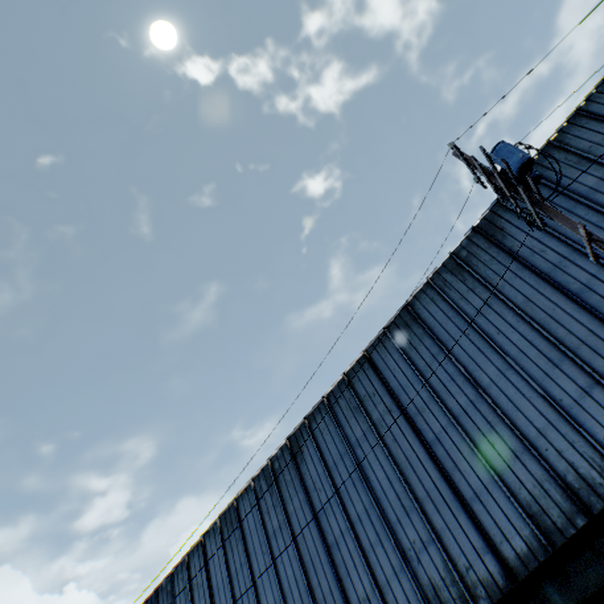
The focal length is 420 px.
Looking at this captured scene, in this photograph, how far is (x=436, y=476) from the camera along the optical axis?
14576mm

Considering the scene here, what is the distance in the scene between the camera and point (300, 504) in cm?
1882

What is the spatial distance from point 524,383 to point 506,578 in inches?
216

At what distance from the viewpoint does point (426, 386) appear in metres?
16.0

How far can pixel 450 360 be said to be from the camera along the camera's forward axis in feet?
51.2

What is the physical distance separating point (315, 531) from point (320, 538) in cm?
37

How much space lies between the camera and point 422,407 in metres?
15.9

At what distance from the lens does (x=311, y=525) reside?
18023 millimetres

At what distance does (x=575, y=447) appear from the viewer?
11661 mm

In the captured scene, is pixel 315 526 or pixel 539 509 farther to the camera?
pixel 315 526

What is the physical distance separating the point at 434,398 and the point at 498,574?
5477 millimetres

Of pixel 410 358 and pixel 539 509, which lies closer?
pixel 539 509

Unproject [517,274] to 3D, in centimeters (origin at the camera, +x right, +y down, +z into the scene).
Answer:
(788, -102, 1462)

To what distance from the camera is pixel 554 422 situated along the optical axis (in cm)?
1227

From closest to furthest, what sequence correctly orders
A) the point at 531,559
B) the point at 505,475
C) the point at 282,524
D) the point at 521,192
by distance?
the point at 521,192
the point at 531,559
the point at 505,475
the point at 282,524

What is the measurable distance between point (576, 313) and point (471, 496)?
22.1 ft

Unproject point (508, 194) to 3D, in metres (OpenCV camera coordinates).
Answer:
(4.77, -2.47, 9.15)

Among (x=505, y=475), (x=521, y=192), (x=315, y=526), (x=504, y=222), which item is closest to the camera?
(x=521, y=192)

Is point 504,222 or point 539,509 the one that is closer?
point 539,509

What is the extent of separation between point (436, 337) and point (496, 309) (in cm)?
258

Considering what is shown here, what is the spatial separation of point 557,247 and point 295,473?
568 inches

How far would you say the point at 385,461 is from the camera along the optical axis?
1631cm

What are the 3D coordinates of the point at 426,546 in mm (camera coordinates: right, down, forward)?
(4139, 7979, 14107)
